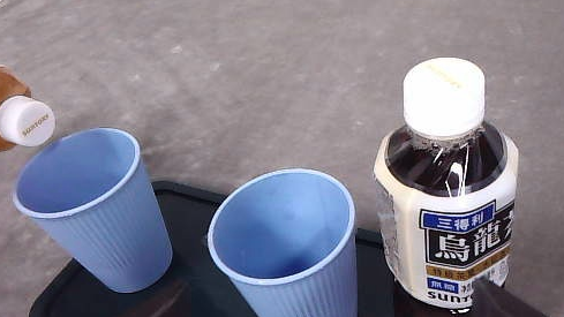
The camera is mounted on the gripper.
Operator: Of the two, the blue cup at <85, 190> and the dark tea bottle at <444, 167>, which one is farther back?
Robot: The blue cup
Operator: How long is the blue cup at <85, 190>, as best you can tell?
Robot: ~0.119 metres
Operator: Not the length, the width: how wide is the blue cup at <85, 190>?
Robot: ~0.077 metres
